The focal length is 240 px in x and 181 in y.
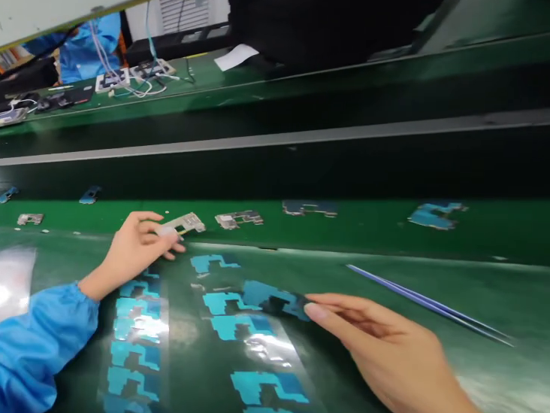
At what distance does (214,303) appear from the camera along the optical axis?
0.383 meters

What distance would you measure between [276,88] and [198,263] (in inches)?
26.65

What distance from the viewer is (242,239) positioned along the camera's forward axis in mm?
463

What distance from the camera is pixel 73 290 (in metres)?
0.265

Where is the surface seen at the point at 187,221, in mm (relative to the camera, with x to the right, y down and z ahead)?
(-100, 32, 371)

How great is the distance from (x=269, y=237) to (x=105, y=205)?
0.314m

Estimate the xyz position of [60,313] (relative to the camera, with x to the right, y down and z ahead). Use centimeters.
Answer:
(-22.3, 18.8, 23.4)

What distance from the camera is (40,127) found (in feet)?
2.162

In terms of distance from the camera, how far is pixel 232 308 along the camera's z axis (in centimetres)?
38.7

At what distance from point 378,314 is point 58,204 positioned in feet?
1.753

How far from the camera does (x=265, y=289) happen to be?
0.329m

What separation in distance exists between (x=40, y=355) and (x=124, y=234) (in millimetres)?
218

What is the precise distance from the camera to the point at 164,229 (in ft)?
1.167

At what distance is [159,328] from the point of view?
1.111ft

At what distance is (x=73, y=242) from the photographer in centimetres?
37.5

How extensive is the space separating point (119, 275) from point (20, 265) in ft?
0.840

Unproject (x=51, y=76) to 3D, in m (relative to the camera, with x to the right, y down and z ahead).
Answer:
(-1.158, -1.113, 1.054)

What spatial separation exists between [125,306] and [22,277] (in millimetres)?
215
